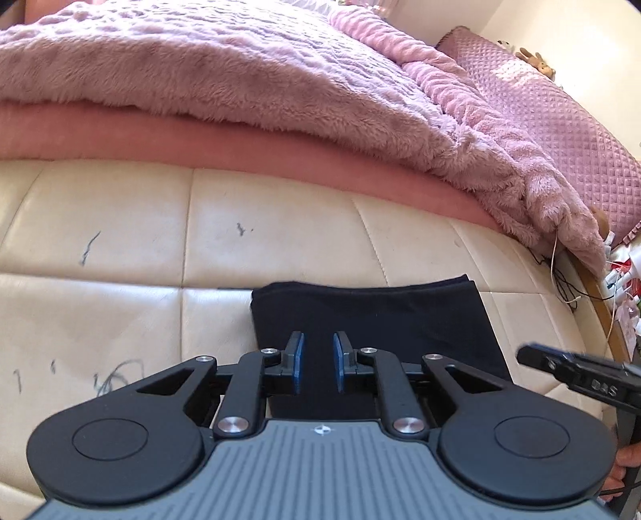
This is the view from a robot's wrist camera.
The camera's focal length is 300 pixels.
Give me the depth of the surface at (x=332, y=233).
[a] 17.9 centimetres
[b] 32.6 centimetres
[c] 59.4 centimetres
[b] 32.6 centimetres
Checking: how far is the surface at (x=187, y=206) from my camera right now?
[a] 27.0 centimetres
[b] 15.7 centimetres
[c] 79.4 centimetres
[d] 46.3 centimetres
[a] 27.0 centimetres
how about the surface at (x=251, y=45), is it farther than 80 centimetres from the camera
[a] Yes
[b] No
[b] No
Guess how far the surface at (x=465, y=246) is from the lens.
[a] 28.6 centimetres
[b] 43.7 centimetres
[b] 43.7 centimetres
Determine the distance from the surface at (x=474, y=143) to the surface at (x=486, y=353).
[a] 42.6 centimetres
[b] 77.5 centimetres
[a] 42.6 centimetres
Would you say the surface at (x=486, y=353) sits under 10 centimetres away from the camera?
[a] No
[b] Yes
[a] No
